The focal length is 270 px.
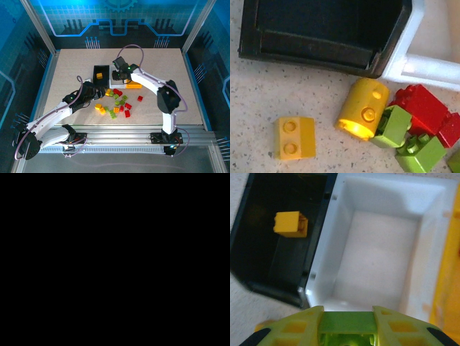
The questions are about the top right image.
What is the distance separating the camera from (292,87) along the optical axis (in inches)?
9.33

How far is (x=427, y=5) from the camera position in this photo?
322mm

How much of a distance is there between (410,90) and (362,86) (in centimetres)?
4.8

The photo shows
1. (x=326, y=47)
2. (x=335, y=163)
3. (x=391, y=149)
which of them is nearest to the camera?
(x=326, y=47)

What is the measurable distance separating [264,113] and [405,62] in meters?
0.127

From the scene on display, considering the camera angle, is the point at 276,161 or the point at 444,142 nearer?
the point at 276,161

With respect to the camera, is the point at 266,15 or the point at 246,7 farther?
the point at 266,15

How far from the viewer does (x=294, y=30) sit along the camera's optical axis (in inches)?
9.73

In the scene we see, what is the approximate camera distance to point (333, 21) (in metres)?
0.265

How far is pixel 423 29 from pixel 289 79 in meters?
0.168

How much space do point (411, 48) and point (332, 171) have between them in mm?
156

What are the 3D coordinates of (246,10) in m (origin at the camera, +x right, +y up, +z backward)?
(-0.066, 0.051, -0.179)

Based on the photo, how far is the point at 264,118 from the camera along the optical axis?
22.1 centimetres

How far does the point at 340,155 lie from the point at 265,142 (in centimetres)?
6.6

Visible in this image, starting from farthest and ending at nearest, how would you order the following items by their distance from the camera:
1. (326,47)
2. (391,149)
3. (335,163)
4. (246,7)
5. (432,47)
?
(432,47)
(391,149)
(335,163)
(326,47)
(246,7)

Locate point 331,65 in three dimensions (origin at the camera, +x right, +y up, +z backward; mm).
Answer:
(-11, 17, -221)

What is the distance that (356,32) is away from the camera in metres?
0.272

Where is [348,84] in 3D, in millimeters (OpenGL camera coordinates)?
(3, 2, -259)

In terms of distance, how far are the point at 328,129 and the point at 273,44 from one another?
8.9 cm

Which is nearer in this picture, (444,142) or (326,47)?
(326,47)

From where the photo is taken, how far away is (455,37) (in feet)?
1.035

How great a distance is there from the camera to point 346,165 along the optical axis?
0.782ft

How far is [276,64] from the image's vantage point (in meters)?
0.236
